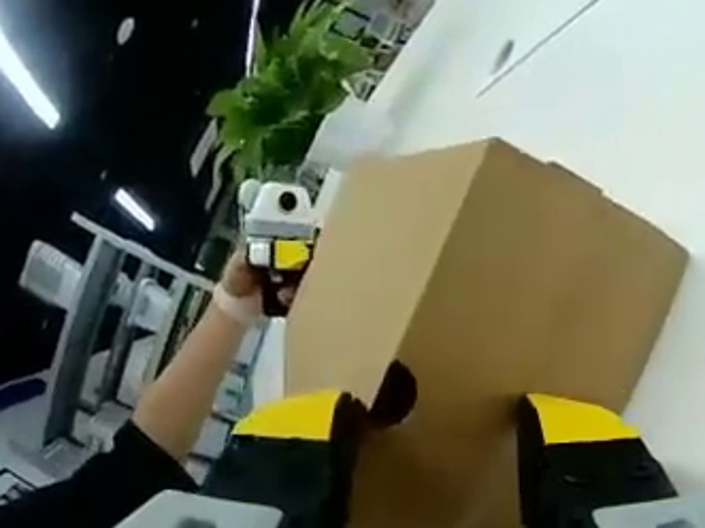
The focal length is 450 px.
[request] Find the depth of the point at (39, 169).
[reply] ~236.2 centimeters
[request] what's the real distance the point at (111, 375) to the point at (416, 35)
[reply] ~346.5 centimeters
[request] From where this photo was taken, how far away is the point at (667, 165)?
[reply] ~15.4 centimeters
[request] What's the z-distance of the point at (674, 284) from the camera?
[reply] ~12.6 centimeters
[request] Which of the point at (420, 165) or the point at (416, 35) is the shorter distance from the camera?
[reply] The point at (420, 165)
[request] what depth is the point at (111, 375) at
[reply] ~326.0 centimeters
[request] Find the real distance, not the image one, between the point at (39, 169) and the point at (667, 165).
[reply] ~316.3 centimeters
